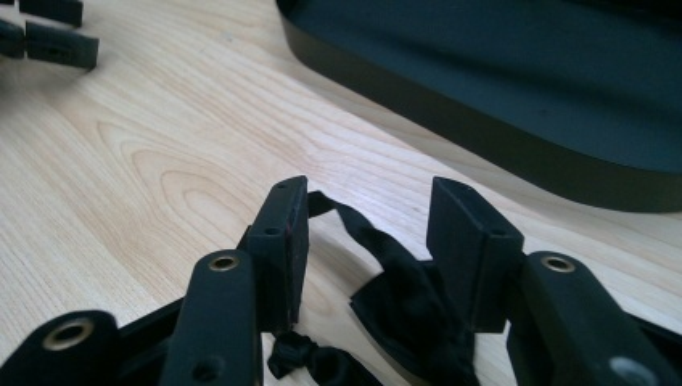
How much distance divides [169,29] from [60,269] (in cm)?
20.2

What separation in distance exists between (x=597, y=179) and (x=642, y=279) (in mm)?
43

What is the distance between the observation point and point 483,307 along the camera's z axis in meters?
0.078

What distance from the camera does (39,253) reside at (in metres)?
0.179

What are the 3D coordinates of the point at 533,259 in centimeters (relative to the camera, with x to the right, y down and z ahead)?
(3.9, 1.3, 7.0)

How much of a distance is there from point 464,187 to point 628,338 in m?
0.051

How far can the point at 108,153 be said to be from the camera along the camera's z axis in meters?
0.212

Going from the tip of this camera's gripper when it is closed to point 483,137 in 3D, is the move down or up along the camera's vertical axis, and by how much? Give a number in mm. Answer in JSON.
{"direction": "up", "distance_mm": 32}

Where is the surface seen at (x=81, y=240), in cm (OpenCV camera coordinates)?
(-13.5, 2.5, 18.0)

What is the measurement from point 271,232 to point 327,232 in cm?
8.9

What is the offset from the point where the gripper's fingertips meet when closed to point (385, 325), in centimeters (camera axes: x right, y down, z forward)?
(0.8, 4.4, 1.9)

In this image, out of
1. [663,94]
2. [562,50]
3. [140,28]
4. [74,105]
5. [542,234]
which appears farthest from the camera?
[140,28]

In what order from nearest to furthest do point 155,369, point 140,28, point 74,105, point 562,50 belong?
point 155,369, point 562,50, point 74,105, point 140,28

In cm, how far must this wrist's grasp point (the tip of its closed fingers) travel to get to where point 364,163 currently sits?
7.5

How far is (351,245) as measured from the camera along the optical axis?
160 millimetres

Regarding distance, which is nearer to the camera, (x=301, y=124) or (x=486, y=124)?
(x=486, y=124)

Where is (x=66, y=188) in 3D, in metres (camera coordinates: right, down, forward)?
(-0.159, -0.002, 0.201)

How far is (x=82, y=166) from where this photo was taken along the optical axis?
0.209 meters

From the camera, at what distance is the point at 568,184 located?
0.150 meters

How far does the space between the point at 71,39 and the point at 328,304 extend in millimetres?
256

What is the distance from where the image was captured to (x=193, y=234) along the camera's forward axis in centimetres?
17.4

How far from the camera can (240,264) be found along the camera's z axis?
69 mm

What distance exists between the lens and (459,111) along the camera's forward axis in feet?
0.533

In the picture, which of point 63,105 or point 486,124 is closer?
point 486,124

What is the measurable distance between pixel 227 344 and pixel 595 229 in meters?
0.161

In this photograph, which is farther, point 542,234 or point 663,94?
point 663,94

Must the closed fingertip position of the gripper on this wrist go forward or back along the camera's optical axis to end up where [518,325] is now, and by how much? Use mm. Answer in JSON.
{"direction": "back", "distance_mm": 43}
